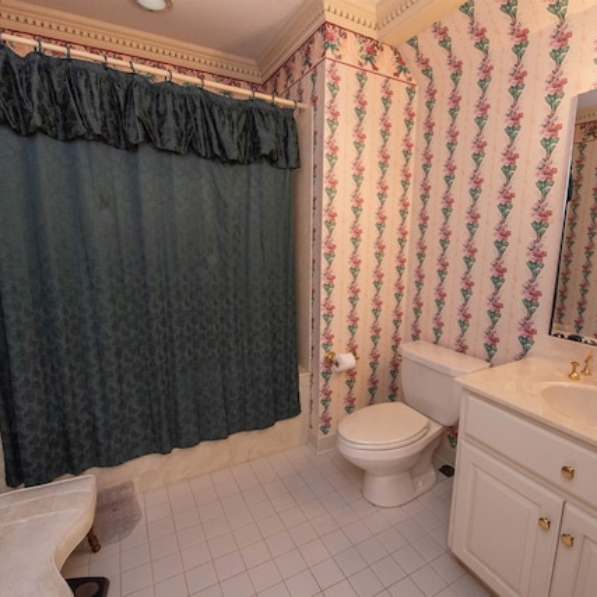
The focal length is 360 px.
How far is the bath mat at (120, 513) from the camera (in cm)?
168.8
